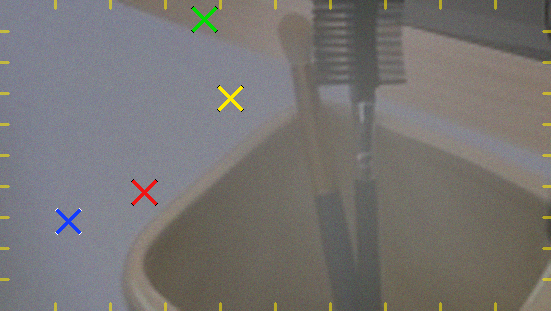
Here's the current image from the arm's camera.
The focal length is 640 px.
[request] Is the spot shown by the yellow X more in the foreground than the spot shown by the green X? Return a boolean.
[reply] True
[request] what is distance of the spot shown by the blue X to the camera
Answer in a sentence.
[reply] The spot shown by the blue X sits about 30.6 cm away.
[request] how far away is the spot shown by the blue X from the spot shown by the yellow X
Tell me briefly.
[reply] 11.6 cm or so.
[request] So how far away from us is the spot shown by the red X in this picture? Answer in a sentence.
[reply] That's 31.7 cm.
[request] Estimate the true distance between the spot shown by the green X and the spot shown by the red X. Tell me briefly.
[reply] Close to 20.3 cm.
